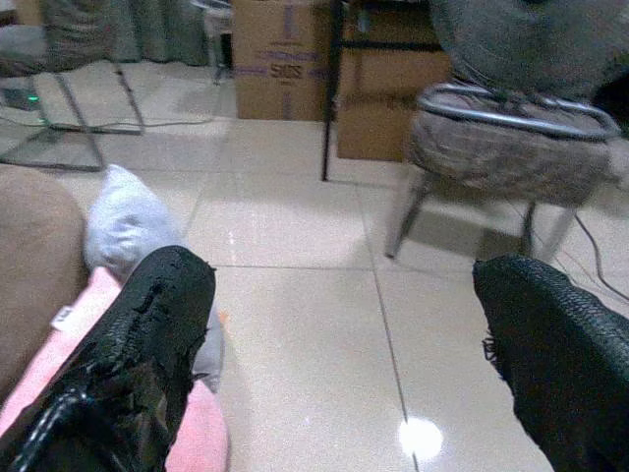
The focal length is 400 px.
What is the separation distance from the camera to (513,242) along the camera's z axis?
120.7cm

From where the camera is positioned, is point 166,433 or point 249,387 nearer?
point 166,433

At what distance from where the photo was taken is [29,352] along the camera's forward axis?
1.520 feet

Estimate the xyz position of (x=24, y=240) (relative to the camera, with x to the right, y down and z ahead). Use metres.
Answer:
(-0.404, 0.012, 0.559)

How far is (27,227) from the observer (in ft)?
1.912

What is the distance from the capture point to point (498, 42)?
840mm

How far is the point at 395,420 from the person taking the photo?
0.757 meters

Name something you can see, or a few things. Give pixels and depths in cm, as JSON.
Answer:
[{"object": "stool", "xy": [510, 147], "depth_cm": 82.2}]

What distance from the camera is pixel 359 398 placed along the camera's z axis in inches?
31.08

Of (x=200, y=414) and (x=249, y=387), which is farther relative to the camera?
(x=249, y=387)

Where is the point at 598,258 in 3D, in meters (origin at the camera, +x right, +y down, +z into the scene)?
(0.822, 0.076, 1.153)

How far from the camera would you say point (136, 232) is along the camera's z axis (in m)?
0.600

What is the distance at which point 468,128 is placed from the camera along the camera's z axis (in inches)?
33.46

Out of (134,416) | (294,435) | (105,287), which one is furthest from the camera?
(294,435)

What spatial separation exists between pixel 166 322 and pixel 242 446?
29.23 inches

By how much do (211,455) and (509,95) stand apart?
3.318 feet

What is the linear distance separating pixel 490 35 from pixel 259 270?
2.522 ft

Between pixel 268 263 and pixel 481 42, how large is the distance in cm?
73.4
